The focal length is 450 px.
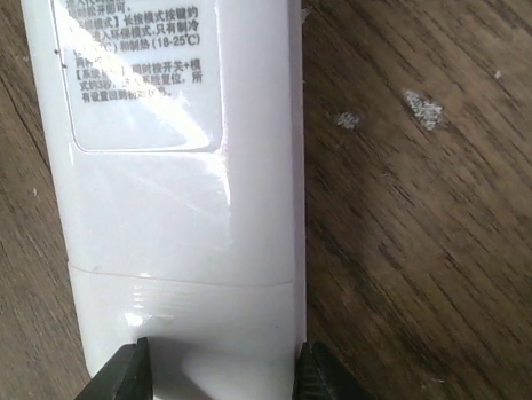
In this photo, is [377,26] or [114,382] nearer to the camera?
[114,382]

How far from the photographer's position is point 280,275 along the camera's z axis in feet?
0.276

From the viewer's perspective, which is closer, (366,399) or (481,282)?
(366,399)

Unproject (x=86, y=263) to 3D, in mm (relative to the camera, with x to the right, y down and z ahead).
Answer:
(-37, 13, 90)

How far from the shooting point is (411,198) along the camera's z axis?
0.101 m

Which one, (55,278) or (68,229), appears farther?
(55,278)

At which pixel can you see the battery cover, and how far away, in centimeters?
[204, 318], 8.7 centimeters

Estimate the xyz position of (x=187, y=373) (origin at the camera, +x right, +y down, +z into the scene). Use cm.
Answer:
(-1.7, 3.7, 9.2)

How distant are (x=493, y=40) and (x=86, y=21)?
82 mm

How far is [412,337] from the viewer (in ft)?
0.326

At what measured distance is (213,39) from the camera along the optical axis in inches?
2.85

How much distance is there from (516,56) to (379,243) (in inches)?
1.88

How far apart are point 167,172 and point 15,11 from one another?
0.107 m

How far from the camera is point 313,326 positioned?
0.350 ft

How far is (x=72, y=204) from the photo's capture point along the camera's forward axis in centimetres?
8.8

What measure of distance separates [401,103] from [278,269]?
0.157 ft

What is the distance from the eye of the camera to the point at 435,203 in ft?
0.325

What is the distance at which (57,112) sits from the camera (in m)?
0.082
